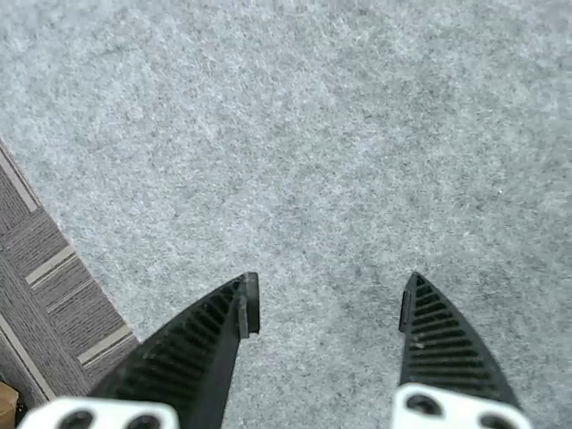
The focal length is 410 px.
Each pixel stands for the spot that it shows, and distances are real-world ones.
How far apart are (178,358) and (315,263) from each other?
98 millimetres

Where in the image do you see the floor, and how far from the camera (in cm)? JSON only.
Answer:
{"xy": [45, 286], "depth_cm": 95.3}

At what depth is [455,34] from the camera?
160 mm

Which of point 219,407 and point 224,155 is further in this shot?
point 224,155

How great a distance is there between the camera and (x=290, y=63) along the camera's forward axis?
0.170 metres

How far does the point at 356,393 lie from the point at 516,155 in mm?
122

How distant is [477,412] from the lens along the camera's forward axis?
72 mm

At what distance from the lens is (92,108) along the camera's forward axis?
0.608 feet

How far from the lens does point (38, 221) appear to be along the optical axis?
3.052 feet

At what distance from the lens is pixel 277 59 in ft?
0.561

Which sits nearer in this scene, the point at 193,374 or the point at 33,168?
the point at 193,374

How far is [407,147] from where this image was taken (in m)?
0.168

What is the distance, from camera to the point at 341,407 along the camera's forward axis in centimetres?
18.7

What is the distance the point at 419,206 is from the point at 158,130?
0.118m

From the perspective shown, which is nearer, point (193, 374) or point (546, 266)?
point (193, 374)

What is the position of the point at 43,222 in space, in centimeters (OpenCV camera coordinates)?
(-53.1, 2.5, 93.0)

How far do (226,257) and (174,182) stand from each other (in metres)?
0.041

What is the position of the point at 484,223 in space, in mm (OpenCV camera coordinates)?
(85, 5, 168)
